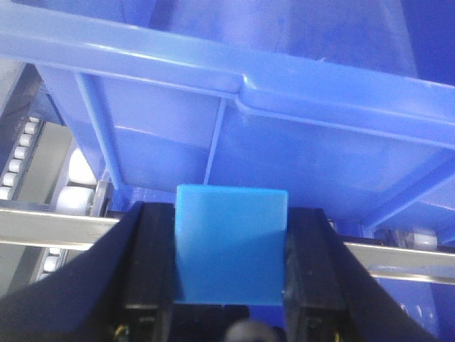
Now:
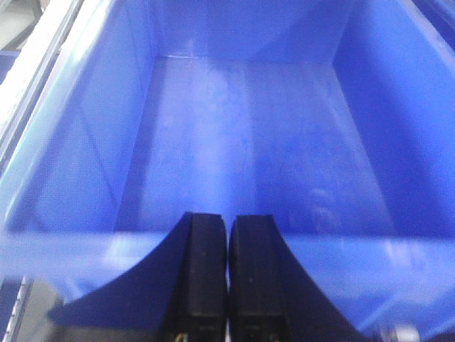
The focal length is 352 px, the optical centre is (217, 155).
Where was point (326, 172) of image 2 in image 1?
[367, 68]
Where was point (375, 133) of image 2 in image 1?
[432, 31]
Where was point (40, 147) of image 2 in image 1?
out of view
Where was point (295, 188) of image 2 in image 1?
hidden
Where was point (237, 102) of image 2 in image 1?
out of view
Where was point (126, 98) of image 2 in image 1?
out of view
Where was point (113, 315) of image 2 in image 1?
on the gripper
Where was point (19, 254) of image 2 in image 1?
[24, 23]
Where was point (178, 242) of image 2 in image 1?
on the gripper
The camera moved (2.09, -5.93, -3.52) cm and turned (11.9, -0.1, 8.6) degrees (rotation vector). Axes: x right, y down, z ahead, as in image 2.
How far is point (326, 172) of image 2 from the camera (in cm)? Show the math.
Match in image 1: (367, 68)
Lens distortion: small
Corrected for the turn = (367, 68) rotated by (-11.9, 0.1, -8.6) degrees = (354, 122)
Parallax in y = 122 − 172 = -50 px
Pixels from centre = 122 − 155 = -33 px
Depth = (focal length × move down − pixels from centre × move ahead) / parallax = (352 × (-5.93) − (-33) × (-3.52)) / (-50) = (-2087.36 − 116.16) / (-50) = -2203.52 / (-50) = 44.1 cm
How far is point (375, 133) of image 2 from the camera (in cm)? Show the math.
Match in image 1: (432, 31)
Lens distortion: small
Corrected for the turn = (432, 31) rotated by (-11.9, 0.1, -8.6) degrees = (406, 80)
Parallax in y = 80 − 133 = -53 px
Pixels from centre = 80 − 155 = -75 px
Depth = (focal length × move down − pixels from centre × move ahead) / parallax = (352 × (-5.93) − (-75) × (-3.52)) / (-53) = (-2087.36 − 264) / (-53) = -2351.36 / (-53) = 44.4 cm
